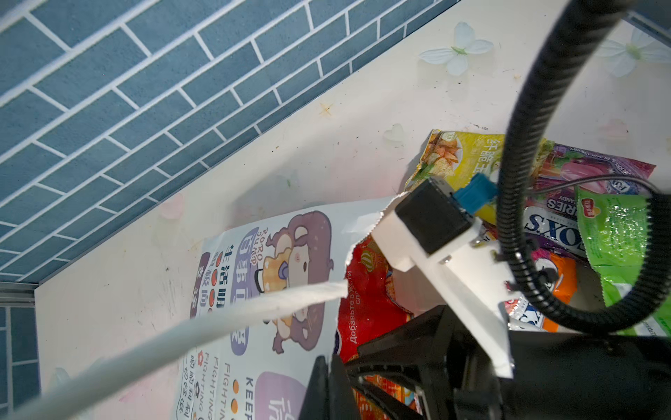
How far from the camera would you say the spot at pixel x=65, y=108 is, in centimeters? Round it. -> 30 centimeters
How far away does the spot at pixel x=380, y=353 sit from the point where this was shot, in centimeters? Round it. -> 17 centimeters
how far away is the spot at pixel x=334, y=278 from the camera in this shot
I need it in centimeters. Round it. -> 11 centimeters
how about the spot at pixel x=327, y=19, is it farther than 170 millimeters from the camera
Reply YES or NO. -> YES
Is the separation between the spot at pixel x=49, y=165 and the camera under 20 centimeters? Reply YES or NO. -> NO
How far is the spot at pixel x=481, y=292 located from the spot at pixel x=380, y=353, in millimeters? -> 79 millimeters
